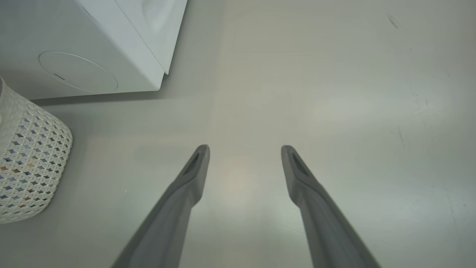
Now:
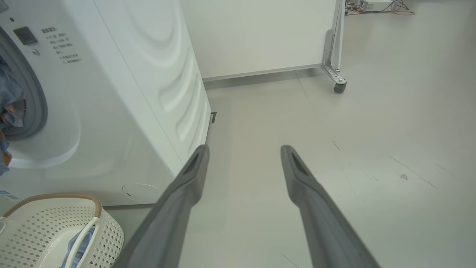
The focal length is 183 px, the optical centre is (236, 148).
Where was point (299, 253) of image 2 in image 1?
[314, 170]
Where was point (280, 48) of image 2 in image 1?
out of view
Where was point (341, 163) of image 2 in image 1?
[399, 48]
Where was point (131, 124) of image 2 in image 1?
out of view
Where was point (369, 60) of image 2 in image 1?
out of view
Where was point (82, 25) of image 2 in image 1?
out of view
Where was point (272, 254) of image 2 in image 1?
[273, 168]
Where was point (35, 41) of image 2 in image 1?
out of view
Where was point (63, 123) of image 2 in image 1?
out of view
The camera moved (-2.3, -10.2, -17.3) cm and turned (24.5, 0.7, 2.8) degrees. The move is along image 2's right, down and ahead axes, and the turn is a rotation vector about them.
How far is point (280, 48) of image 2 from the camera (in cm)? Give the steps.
Same point in image 1: out of view, so can't triangulate
Depth ≈ 92.9 cm
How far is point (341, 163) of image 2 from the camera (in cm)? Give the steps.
Same point in image 1: (399, 48)
Lens distortion: too large to triangulate
Depth ≈ 58.5 cm
